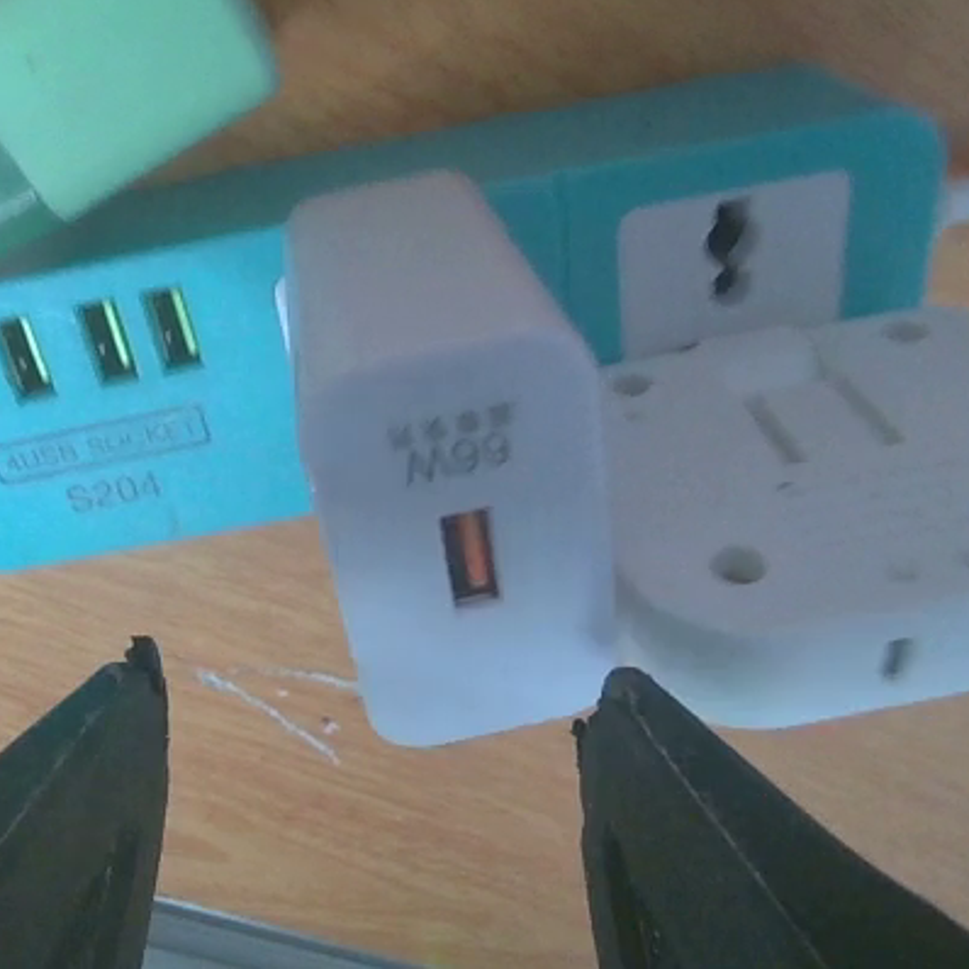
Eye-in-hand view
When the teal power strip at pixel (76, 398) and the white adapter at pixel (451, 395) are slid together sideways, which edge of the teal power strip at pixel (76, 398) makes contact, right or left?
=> Right
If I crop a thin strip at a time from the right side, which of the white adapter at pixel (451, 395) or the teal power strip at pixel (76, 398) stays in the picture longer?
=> The teal power strip
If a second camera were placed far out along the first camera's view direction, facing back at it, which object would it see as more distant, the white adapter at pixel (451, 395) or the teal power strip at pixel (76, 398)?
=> The white adapter
